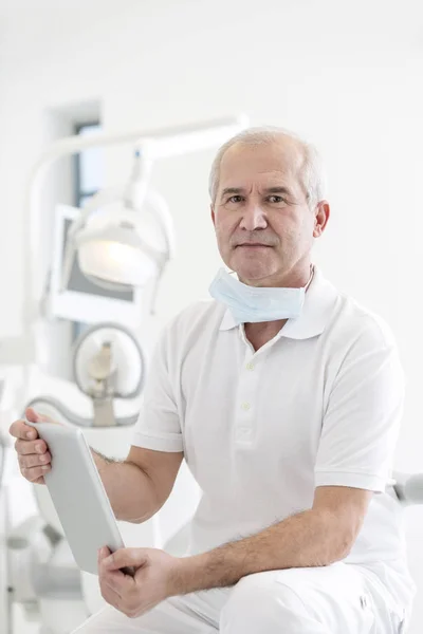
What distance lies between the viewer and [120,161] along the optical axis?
147 inches

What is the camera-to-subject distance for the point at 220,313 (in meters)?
1.63

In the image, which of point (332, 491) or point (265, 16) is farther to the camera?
point (265, 16)

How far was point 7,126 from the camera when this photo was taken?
4137 mm

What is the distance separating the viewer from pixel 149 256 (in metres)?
2.33

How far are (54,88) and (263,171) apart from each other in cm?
284

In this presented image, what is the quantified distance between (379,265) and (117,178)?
4.58 feet

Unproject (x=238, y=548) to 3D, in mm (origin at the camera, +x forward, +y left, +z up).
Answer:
(1199, -41, -350)

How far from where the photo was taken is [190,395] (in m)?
1.56

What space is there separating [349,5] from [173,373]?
7.22 feet

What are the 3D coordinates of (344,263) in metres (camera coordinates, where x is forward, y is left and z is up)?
(3.07, -0.51, 0.21)

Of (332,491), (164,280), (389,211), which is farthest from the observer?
(164,280)

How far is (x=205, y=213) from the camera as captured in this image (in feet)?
11.4

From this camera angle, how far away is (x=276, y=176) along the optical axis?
57.9 inches

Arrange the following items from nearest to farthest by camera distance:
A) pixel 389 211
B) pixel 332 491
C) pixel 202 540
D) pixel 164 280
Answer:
pixel 332 491 → pixel 202 540 → pixel 389 211 → pixel 164 280

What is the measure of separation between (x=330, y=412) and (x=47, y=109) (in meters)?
3.16

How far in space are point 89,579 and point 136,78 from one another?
2418 millimetres

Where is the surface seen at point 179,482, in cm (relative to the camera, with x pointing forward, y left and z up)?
(230, 9, -48)

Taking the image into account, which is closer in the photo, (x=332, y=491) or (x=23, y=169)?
(x=332, y=491)

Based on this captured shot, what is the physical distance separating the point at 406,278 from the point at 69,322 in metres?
1.88

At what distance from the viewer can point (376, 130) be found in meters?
3.06

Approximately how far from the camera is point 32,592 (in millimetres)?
2416
